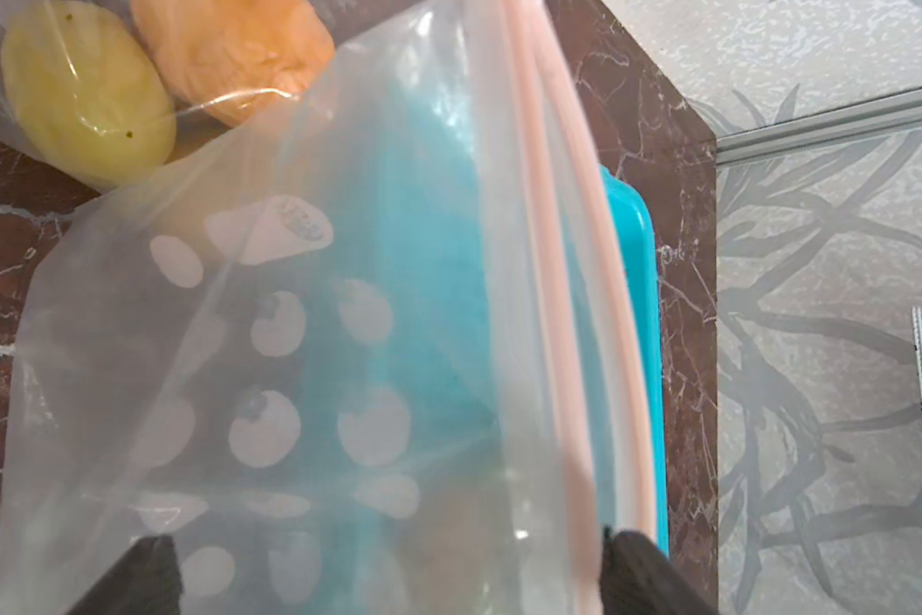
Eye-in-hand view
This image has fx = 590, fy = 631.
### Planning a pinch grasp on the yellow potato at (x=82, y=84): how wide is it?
roughly 2 inches

